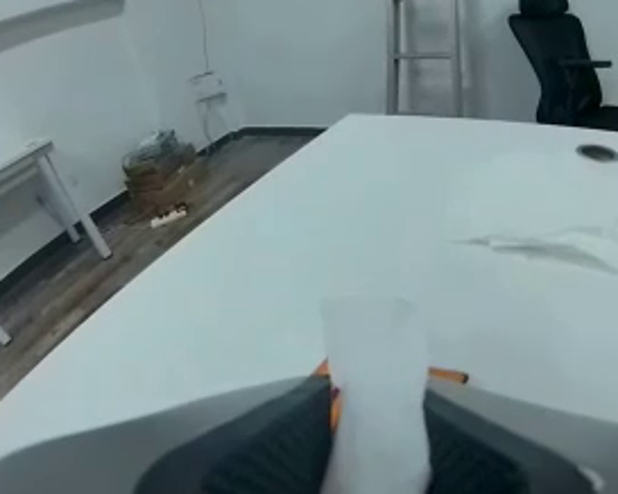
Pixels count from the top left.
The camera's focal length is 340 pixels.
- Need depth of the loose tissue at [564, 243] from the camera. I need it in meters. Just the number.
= 0.253
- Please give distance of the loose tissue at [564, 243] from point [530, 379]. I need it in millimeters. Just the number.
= 144
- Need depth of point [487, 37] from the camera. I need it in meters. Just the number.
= 1.529
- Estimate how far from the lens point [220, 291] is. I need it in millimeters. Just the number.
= 323
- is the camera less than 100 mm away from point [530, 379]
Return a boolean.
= False
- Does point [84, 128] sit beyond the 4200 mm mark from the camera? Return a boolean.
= False
